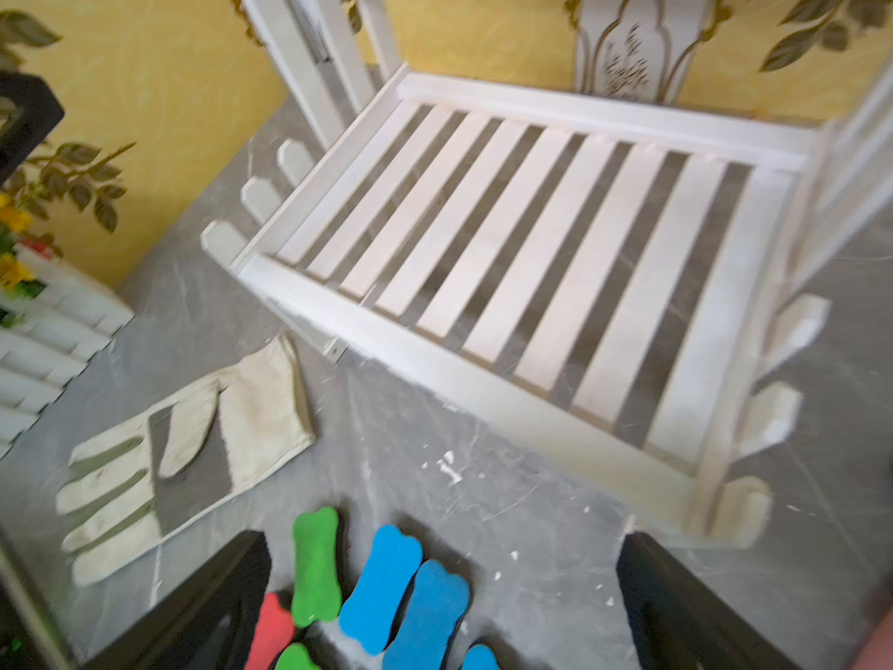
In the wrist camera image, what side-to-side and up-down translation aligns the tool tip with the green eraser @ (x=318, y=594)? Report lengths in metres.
left by 0.087; down by 0.191

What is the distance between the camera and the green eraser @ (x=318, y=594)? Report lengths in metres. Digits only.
0.275

